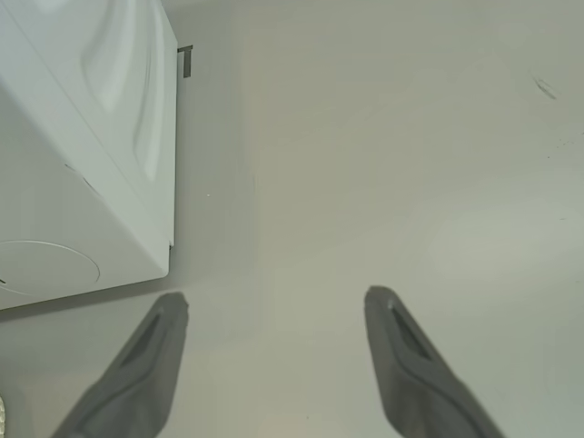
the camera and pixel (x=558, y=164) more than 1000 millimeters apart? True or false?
false
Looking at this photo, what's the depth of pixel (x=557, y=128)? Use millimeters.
Approximately 525 millimeters.
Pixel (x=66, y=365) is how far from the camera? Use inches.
Somewhere near 18.0 inches.
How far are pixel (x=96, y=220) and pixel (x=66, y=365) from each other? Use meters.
Roughly 0.189 meters.
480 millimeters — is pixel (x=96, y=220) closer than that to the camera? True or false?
true
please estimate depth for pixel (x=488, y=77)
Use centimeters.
It's 58.9 centimeters away.
